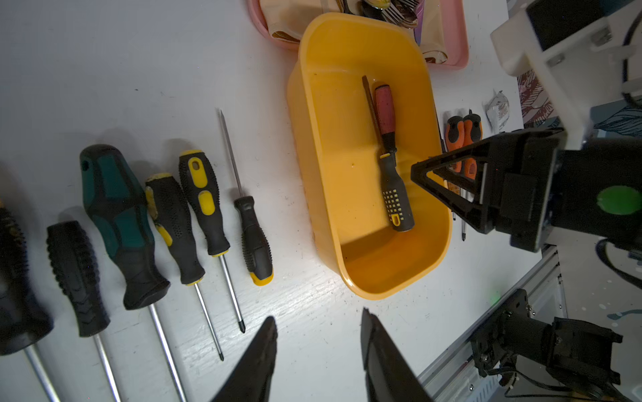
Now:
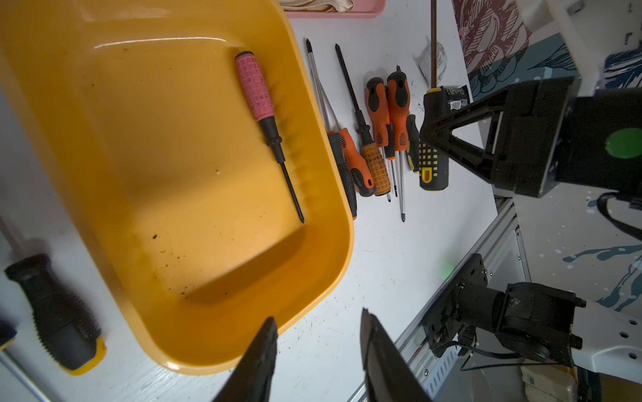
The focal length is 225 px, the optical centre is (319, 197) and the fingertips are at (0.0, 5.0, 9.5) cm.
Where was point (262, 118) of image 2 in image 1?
[387, 132]
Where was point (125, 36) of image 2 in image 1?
[317, 66]
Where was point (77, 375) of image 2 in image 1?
[259, 285]
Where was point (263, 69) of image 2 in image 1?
[393, 98]
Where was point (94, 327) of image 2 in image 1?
[270, 255]
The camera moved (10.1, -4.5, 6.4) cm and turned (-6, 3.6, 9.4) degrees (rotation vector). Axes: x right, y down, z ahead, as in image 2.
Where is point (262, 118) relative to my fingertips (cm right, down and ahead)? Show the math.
Match in image 1: (387, 132)
Lens distortion: small
Corrected for the turn = (387, 132) rotated by (6, -3.6, -9.4) degrees = (361, 97)
Parallax in x = 361 - 262 = 99 px
Pixels from centre = 361 - 319 = 42 px
Depth = (focal length * move right - pixels from centre * move ahead) / parallax = (225 * 10.1 - 42 * 6.4) / 99 = (2272.5 - 268.8) / 99 = 2003.7 / 99 = 20.2 cm
Right of the camera: about -5.1 cm
Down from the camera: about -6.6 cm
From the fingertips = (right, down, depth) - fingertips = (-5.1, -6.6, 20.2) - (0.0, 5.0, 9.5) = (-5.1, -11.6, 10.7) cm
Between the fingers? no
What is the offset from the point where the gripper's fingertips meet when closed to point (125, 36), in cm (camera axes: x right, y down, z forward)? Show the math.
Match in image 1: (317, 66)
Lens distortion: small
Corrected for the turn = (317, 66) rotated by (6, -3.6, -9.4) degrees = (277, 35)
Parallax in x = 277 - 125 = 152 px
Pixels from centre = 277 - 319 = -42 px
Depth = (focal length * move right - pixels from centre * move ahead) / parallax = (225 * 10.1 - (-42) * 6.4) / 152 = (2272.5 - (-268.8)) / 152 = 2541.3 / 152 = 16.7 cm
Right of the camera: about -14.4 cm
Down from the camera: about -11.2 cm
From the fingertips = (right, down, depth) - fingertips = (-14.4, -11.2, 16.7) - (0.0, 5.0, 9.5) = (-14.4, -16.2, 7.2) cm
Between the fingers? no
